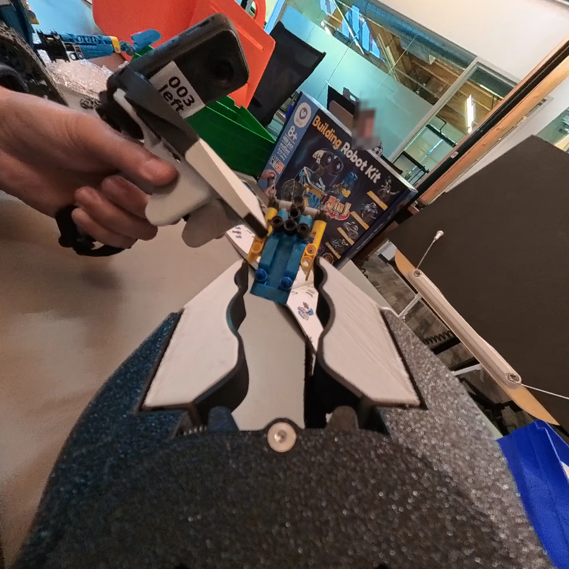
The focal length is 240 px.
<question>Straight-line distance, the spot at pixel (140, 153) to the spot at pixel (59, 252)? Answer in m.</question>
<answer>0.143 m</answer>
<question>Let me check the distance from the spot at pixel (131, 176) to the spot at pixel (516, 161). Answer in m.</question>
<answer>0.584 m</answer>
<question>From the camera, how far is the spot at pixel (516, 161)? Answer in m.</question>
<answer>0.415 m</answer>
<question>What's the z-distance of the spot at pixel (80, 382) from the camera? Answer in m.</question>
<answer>0.166 m</answer>
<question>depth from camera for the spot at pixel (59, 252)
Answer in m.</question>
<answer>0.216 m</answer>
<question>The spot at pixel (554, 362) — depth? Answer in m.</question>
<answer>0.321 m</answer>
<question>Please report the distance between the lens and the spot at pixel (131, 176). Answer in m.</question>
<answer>0.153 m</answer>
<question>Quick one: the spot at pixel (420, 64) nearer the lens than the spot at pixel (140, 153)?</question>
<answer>no</answer>
